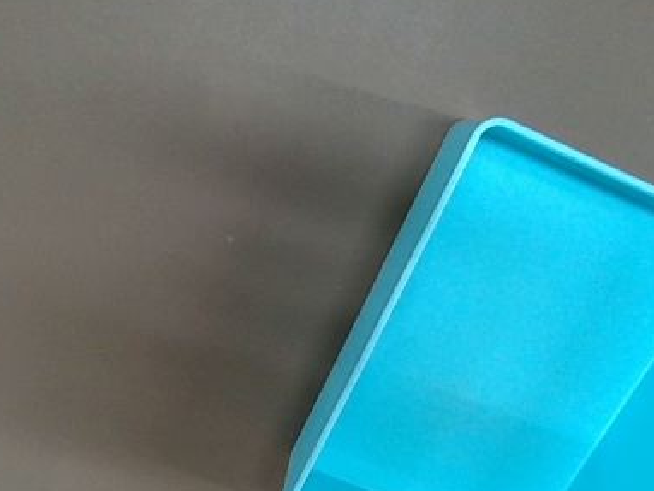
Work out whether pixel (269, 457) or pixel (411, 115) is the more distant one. pixel (269, 457)
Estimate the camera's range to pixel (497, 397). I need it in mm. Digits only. 521
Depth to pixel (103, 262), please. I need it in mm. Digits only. 489
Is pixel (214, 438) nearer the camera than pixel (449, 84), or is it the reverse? pixel (449, 84)
